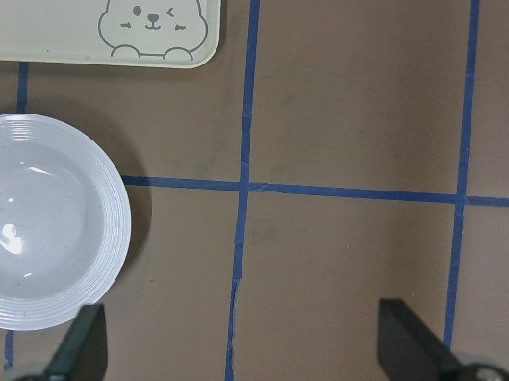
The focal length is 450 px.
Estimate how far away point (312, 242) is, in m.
0.490
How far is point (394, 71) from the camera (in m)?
0.484
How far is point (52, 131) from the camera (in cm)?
45.3
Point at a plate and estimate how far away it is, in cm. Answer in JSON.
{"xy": [23, 215], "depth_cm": 47.9}
